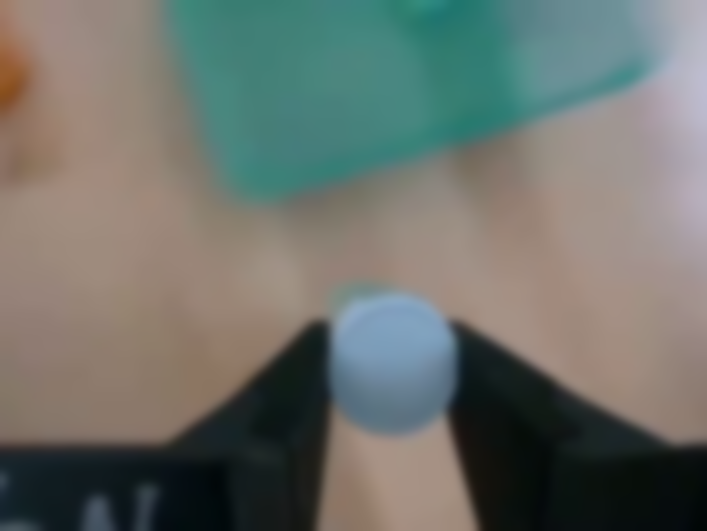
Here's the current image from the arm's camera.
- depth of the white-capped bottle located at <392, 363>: 86 millimetres
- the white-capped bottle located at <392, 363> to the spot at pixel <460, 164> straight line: 175 millimetres
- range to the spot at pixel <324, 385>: 84 millimetres
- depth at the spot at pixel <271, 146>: 209 millimetres
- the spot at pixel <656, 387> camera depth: 273 millimetres
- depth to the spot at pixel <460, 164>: 240 millimetres
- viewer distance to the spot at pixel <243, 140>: 205 millimetres
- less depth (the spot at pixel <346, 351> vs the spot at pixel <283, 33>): The spot at pixel <346, 351>
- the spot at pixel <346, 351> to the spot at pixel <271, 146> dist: 145 millimetres
